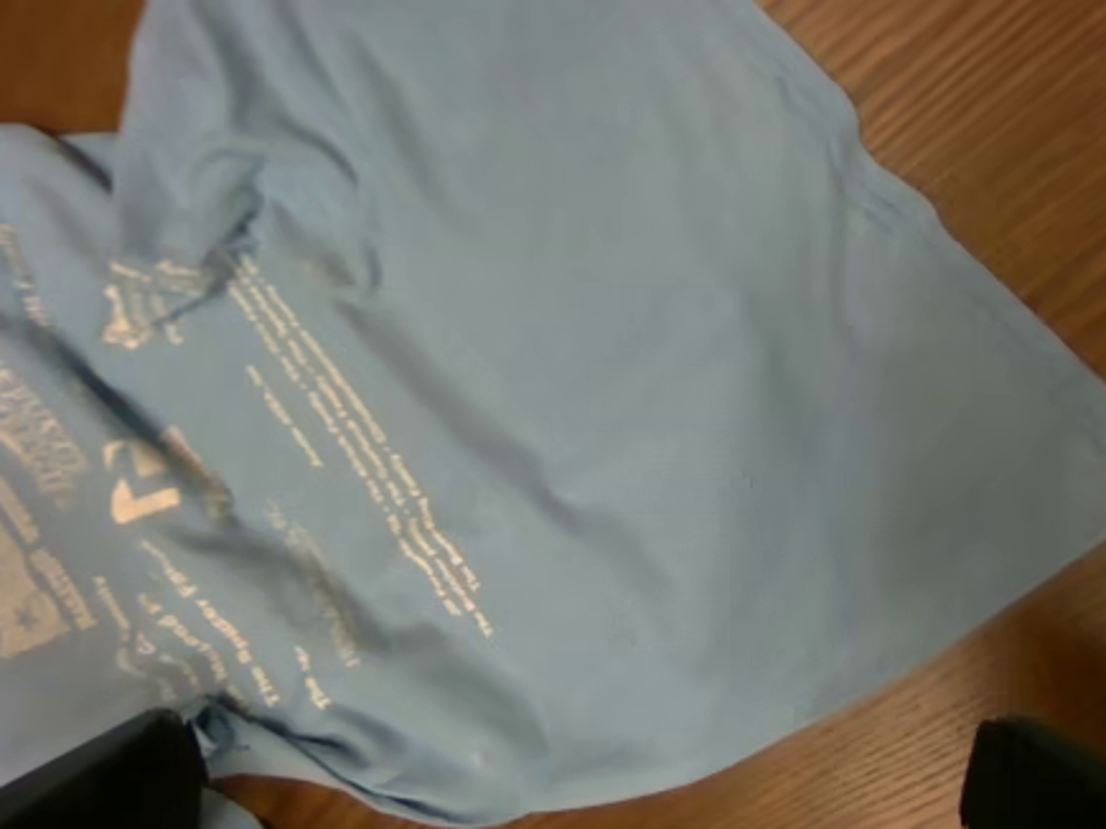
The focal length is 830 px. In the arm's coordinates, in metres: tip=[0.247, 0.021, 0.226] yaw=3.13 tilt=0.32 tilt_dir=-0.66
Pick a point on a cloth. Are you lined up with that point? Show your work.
Cloth: at (433, 408)
Spot straight below the gripper: (744, 407)
Gap right in the picture ≈ -0.132 m
Gap up in the picture ≈ -0.008 m
Picture right, in the arm's axes = (cos(yaw), sin(yaw)) = (cos(3.13), sin(3.13)) = (-1.000, 0.012)
Picture up, in the arm's axes = (-sin(yaw), cos(yaw)) = (-0.012, -1.000)
Move = gap right × picture right + gap up × picture up = -0.132 × (-1.000, 0.012) + (-0.008) × (-0.012, -1.000) = (0.132, 0.006) m
Goal = tip + move = (0.247, 0.021) + (0.132, 0.006) = (0.379, 0.027) m
Distance to move = √(0.132² + 0.006²) = 0.132 m
Lined up (within 0.02 m)? 0.132 ≥ 0.02, so no
